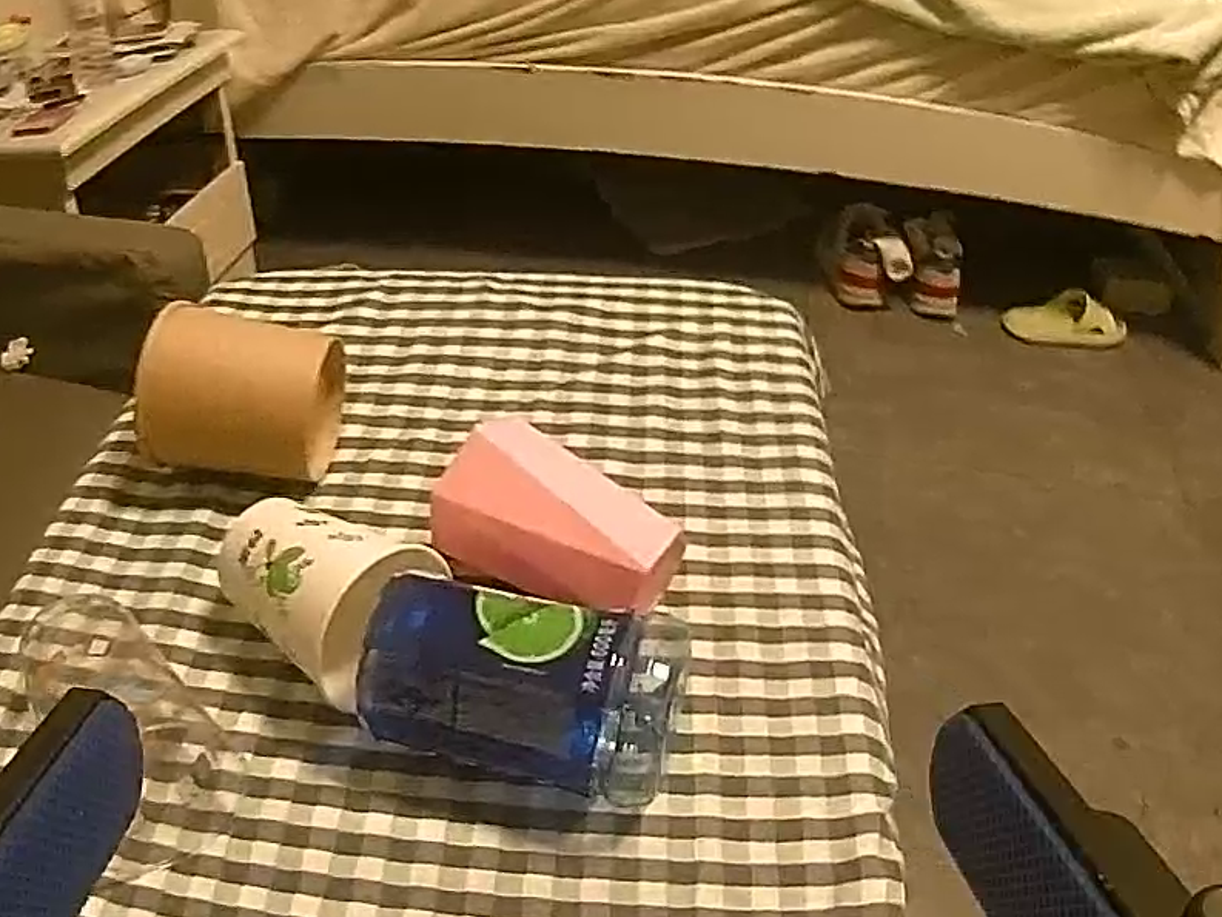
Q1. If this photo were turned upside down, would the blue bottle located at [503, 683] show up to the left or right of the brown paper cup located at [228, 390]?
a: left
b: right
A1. a

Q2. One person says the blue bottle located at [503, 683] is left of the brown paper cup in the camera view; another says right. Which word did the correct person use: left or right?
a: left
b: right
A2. b

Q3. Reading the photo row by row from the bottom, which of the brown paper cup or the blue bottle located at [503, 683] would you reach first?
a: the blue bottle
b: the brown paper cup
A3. a

